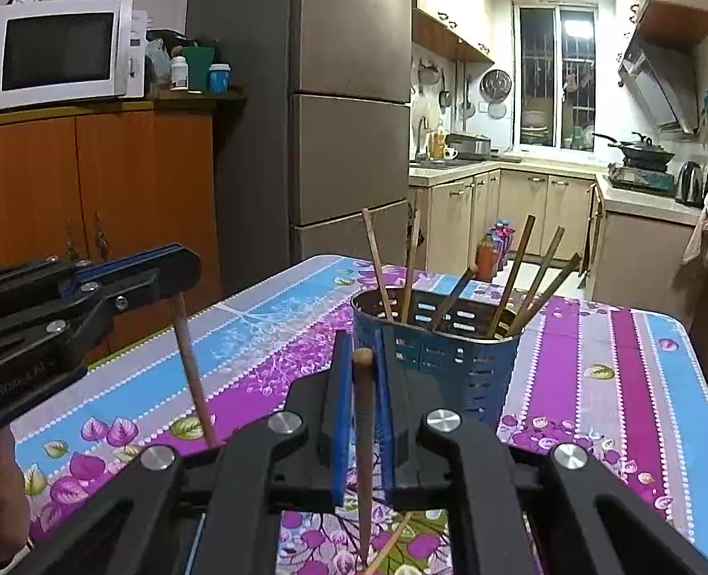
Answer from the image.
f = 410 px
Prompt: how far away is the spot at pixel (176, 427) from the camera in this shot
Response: 0.394 metres.

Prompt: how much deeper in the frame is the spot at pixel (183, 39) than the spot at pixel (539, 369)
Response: 0.444 metres.

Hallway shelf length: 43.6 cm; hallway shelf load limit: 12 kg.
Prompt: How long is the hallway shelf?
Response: 43.6 cm

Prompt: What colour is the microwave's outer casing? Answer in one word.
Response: White

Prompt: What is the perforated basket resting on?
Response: The basket is on the table covered with a patterned cloth.

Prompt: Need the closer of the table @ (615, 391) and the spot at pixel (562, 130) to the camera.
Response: The table @ (615, 391).

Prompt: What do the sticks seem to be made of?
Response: The sticks seem to be made of wood.

